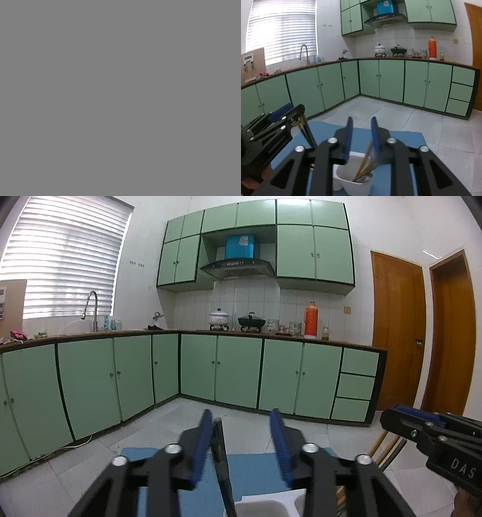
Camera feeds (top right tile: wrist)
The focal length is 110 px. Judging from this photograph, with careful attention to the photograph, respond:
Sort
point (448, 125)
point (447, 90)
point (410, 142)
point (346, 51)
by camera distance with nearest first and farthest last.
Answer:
point (410, 142)
point (448, 125)
point (447, 90)
point (346, 51)

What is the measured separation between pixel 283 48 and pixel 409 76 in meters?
2.129

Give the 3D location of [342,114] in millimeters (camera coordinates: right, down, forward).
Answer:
(-280, 257, 1619)

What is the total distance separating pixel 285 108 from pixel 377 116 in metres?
1.405

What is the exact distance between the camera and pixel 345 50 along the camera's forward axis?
2250mm

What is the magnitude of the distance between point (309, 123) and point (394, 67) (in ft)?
4.796

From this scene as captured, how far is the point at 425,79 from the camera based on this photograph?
1328mm

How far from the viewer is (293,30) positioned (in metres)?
1.373

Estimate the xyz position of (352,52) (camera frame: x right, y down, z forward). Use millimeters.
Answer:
(-228, -1141, 2553)

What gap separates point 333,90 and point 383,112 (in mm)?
867

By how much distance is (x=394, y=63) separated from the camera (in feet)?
5.135

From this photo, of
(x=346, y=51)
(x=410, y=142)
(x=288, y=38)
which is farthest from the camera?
(x=346, y=51)

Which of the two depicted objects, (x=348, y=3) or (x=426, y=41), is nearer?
(x=426, y=41)

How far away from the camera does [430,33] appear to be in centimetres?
137.6

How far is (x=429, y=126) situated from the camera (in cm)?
113.8

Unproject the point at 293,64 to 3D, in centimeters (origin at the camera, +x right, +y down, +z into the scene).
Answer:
(-119.1, -57.7, 156.1)

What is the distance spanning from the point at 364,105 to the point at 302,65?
1.336 m

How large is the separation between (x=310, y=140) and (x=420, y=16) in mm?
1821

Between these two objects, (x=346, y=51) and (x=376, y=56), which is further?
(x=346, y=51)

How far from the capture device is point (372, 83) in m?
2.002

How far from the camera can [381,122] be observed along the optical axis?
137.6cm

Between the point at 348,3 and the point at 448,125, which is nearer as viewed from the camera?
the point at 448,125

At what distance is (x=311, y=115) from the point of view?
1506mm
